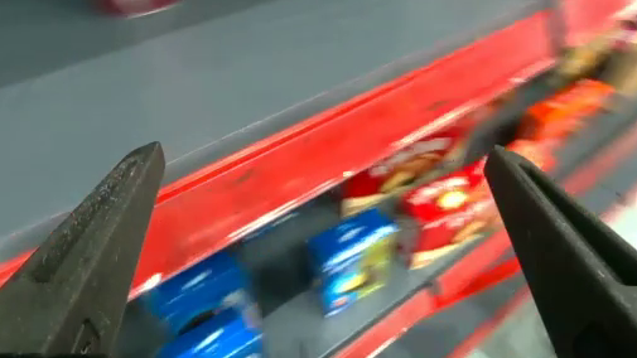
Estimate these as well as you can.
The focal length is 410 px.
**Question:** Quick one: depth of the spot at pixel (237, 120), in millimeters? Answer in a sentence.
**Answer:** Along the camera's viewing axis, the spot at pixel (237, 120) is 211 millimeters out.

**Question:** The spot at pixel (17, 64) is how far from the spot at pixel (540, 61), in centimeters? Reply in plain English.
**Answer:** Straight-line distance, the spot at pixel (540, 61) to the spot at pixel (17, 64): 35.2 centimeters.

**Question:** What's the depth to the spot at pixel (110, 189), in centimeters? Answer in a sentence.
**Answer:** Along the camera's viewing axis, the spot at pixel (110, 189) is 9.9 centimeters out.

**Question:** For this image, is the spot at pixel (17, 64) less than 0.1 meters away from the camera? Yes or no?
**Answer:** no

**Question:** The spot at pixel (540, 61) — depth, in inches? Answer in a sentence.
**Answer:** The spot at pixel (540, 61) lies at roughly 12.1 inches from the camera.

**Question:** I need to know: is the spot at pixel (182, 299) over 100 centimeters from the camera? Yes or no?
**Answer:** no

